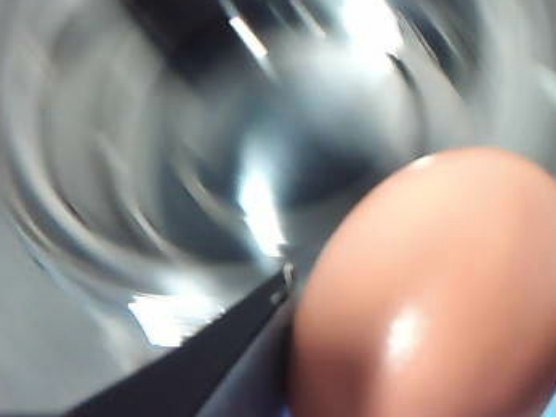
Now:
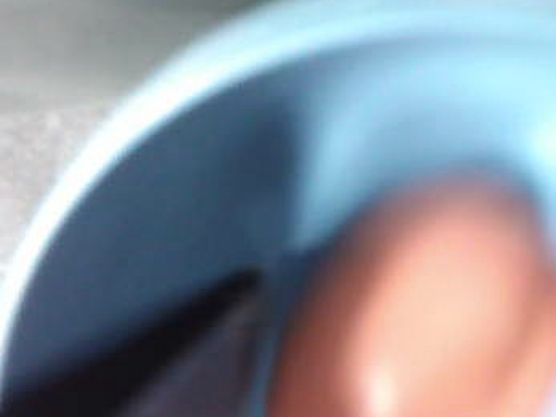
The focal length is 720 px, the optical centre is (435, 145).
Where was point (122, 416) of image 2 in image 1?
on the gripper
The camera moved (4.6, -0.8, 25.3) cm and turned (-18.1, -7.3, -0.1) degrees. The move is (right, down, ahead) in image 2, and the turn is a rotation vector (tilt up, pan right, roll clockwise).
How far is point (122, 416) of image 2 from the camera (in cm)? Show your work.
Same point in image 1: it moves with the camera, so can't triangulate
Estimated depth: about 8.2 cm
